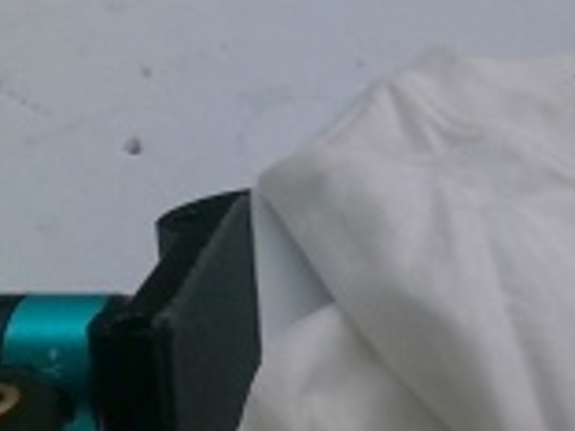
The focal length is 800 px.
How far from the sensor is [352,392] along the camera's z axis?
0.186 metres

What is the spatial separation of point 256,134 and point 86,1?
0.080m

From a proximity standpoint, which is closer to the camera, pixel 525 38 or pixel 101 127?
pixel 101 127

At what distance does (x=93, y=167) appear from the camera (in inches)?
9.12

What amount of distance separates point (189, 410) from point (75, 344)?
0.013m

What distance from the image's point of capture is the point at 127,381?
0.076 metres

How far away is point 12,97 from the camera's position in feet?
0.806

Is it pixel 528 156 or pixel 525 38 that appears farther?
pixel 525 38

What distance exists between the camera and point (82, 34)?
0.876 ft

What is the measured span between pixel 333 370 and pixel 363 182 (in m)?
0.047

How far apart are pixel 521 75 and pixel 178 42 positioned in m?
0.119

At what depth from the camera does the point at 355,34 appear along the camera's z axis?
0.285m

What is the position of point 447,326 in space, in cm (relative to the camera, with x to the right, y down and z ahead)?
(3.5, 2.4, 17.1)

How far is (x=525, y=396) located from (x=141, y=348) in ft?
0.357

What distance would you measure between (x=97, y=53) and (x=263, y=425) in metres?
0.138

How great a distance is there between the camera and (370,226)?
0.193 m

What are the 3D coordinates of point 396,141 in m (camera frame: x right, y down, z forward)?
(0.035, -0.023, 0.249)

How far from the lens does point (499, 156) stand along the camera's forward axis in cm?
25.0

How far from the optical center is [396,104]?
10.29 inches

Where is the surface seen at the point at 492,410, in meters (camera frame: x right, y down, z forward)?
(0.042, 0.040, 0.160)
